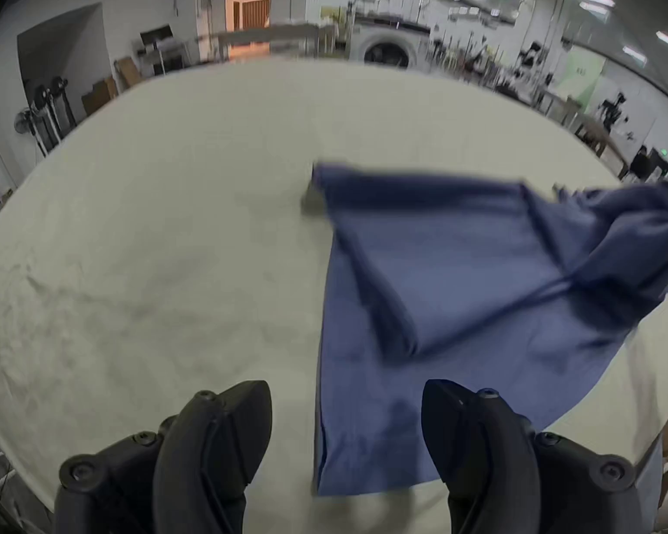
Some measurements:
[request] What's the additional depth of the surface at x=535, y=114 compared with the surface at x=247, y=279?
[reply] About 534 mm.
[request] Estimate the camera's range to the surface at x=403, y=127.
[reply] About 307 mm.
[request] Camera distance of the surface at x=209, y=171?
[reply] About 221 mm.
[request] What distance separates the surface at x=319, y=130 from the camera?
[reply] About 280 mm.
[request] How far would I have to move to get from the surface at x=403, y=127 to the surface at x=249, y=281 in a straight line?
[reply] About 300 mm.
